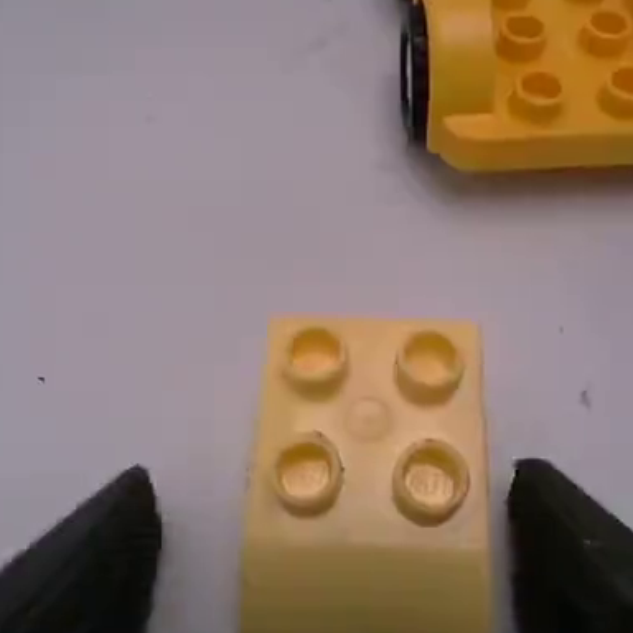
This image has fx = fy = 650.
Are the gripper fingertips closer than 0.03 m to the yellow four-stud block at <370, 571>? yes
